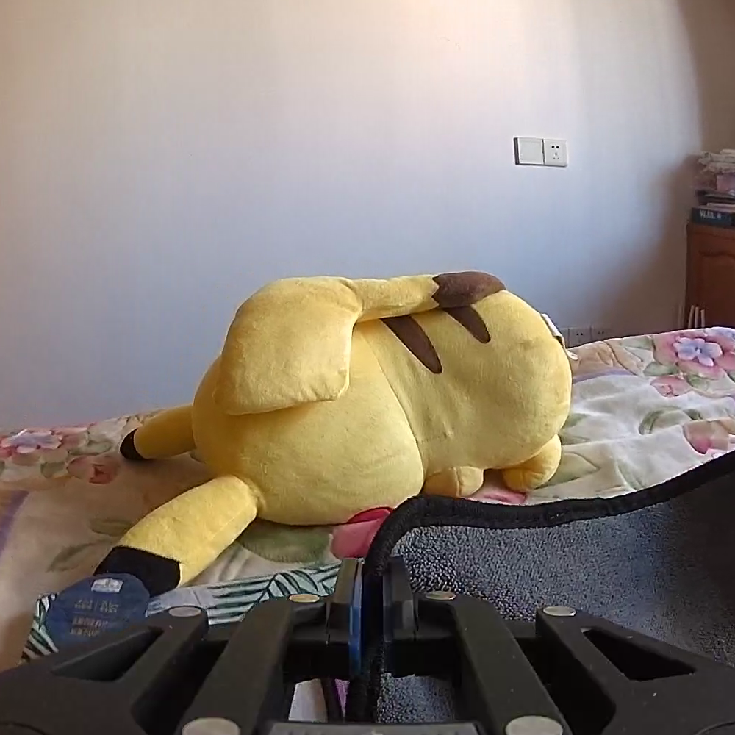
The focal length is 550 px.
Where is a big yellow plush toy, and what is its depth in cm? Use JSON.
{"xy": [344, 398], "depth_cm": 46.7}
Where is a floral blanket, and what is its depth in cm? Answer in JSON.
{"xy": [18, 517], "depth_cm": 47.9}
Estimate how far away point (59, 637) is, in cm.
25.3
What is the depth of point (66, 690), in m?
0.063
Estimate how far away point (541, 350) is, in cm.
50.8
